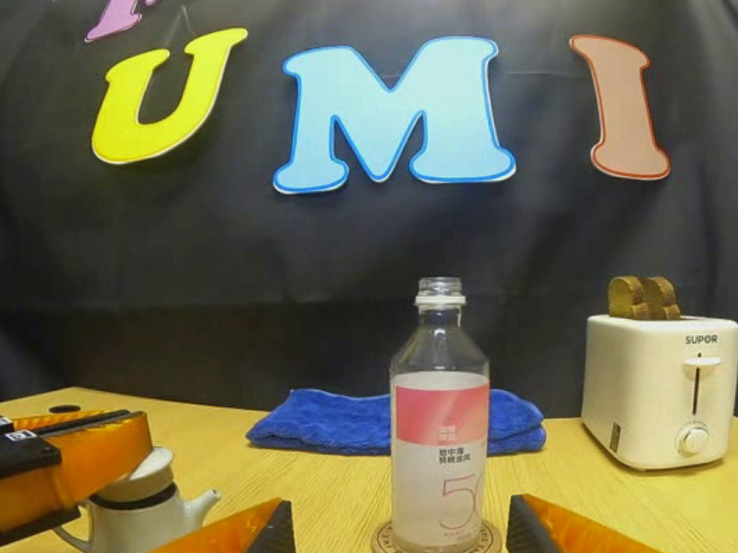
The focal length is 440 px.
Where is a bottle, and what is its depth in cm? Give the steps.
Pixel: (441, 363)
Edge pixels: (391, 418), (487, 418)
Size in the image = 487 - 391 = 96 px
Actual size ≈ 5.6 cm
Distance = focal length · actual size / size in the image = 440 · 5.6 / 96 = 25.7 cm
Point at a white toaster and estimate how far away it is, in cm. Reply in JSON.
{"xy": [663, 363], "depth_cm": 35.2}
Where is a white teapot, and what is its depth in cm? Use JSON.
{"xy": [139, 516], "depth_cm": 18.9}
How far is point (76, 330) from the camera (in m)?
0.71
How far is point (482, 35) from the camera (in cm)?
60.3
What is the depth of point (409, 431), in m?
0.25
